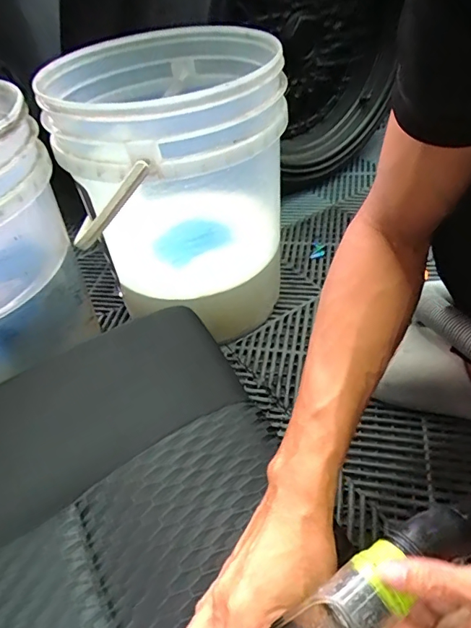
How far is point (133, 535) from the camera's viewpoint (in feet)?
1.36

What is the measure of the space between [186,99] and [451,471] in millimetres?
510

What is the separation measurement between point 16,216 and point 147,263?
0.23 meters

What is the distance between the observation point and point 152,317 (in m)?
0.56

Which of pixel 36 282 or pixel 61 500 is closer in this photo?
pixel 61 500

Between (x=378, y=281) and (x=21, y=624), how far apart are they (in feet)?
1.34

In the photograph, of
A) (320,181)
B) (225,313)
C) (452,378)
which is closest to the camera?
(452,378)

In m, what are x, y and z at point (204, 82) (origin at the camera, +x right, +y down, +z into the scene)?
(-0.049, -0.369, 0.739)

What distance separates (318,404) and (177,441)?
0.544 ft

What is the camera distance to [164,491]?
435mm

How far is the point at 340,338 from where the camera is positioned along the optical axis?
380 mm

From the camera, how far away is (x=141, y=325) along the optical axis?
0.56m

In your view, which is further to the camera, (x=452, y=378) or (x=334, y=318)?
(x=452, y=378)

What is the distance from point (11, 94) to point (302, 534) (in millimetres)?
572

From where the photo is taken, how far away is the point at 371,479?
54.7 centimetres

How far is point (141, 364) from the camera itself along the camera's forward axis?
523 mm

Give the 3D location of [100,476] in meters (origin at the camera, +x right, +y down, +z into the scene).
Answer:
(-0.130, 0.157, 0.446)

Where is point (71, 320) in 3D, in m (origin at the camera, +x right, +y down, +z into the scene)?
(-0.226, 0.009, 0.638)

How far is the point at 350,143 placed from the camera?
40.78 inches

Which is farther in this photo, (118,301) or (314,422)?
(118,301)

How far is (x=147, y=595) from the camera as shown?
387 millimetres

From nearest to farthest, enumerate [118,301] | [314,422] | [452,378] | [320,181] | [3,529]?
[314,422] → [3,529] → [452,378] → [118,301] → [320,181]

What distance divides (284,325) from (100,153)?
0.39 meters
